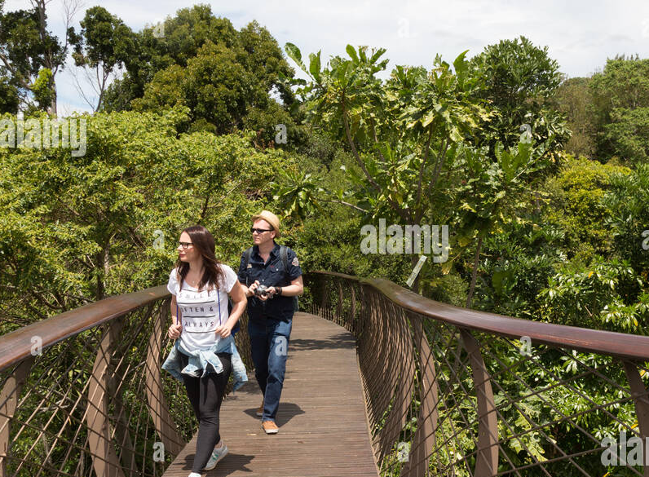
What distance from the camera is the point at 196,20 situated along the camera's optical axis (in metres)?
27.3

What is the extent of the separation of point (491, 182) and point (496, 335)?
229 inches

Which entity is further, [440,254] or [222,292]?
[440,254]

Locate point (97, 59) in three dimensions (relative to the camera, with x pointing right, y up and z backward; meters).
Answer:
(-9.22, 7.32, -26.31)

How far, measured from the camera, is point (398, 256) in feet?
48.2

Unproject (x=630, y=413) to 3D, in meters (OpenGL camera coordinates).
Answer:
(5.47, -3.13, -9.65)

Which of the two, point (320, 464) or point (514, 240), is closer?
point (320, 464)

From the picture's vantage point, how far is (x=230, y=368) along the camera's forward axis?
3.19 metres

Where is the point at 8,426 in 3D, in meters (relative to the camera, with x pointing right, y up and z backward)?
(-0.91, -0.55, -1.81)

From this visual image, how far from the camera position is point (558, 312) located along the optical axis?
38.9 feet

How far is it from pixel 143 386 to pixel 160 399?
242 millimetres

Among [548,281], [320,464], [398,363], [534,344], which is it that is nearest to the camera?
[534,344]

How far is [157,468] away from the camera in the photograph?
433 centimetres

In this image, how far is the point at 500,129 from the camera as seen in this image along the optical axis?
50.3 feet

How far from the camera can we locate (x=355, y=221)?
50.0 feet

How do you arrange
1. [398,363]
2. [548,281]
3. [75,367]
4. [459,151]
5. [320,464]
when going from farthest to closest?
[548,281]
[459,151]
[398,363]
[320,464]
[75,367]

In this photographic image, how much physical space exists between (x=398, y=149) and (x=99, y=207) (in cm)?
470

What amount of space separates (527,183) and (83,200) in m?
6.86

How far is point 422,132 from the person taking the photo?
25.5 feet

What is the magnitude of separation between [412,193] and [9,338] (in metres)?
6.46

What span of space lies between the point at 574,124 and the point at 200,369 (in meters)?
38.4

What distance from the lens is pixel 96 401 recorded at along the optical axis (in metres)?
2.83

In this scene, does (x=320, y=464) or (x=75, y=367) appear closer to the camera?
(x=75, y=367)
